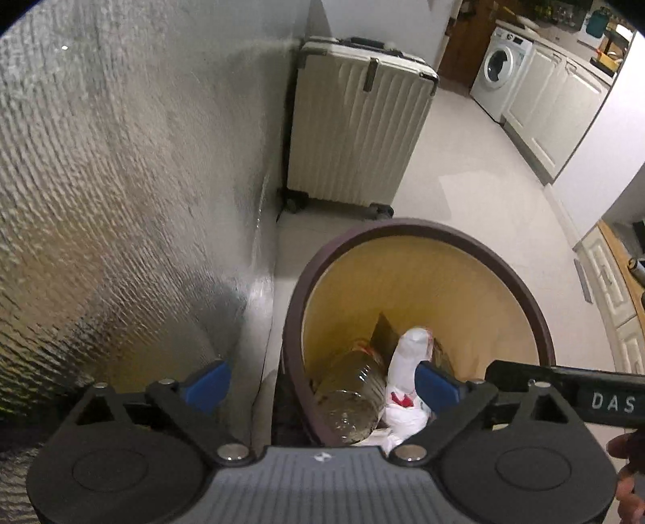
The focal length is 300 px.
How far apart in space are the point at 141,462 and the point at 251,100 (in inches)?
12.38

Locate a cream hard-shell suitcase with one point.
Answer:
(355,129)

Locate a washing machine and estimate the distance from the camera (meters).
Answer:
(500, 73), 1.574 meters

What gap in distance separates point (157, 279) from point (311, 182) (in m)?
0.80

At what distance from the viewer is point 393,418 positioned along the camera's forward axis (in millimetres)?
306

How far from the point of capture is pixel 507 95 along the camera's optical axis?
5.186 feet

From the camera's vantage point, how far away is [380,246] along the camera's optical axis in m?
0.28

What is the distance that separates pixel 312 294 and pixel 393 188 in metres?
0.74

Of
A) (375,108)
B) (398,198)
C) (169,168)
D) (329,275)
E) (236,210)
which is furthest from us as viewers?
(398,198)

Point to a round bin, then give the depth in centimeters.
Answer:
(423, 232), 27.9 centimeters

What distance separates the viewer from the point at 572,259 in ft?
3.62

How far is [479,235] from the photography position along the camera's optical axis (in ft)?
3.42

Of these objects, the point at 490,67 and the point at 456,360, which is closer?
the point at 456,360

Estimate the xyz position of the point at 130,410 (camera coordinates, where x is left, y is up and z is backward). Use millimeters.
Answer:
(61, -37, -77)

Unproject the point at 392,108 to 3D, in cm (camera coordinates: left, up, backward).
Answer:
(-17.6, 46.1, -63.2)

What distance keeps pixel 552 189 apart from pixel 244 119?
5.962 ft

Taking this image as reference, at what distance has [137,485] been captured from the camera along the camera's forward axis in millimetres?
42

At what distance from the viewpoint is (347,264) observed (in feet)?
0.91

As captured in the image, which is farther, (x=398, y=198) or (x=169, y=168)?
(x=398, y=198)

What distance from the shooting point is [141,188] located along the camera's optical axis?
0.10m

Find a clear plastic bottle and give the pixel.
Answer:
(353,393)
